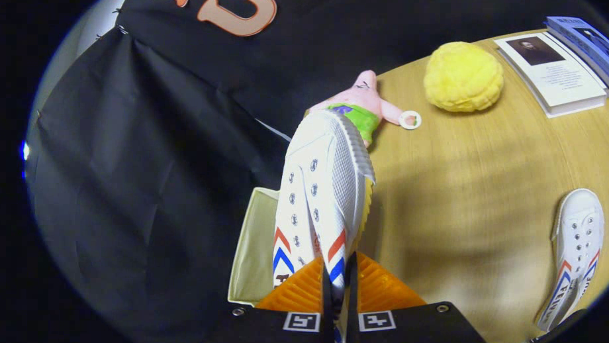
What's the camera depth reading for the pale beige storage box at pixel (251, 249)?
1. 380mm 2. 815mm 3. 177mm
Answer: 1
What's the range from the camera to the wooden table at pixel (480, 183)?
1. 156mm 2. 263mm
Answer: 2
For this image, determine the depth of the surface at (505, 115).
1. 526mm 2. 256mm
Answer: 2
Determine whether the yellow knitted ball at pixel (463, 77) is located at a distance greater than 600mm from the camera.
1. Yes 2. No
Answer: 2
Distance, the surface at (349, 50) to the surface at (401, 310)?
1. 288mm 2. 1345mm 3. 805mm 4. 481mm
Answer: 3
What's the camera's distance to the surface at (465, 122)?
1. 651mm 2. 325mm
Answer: 2
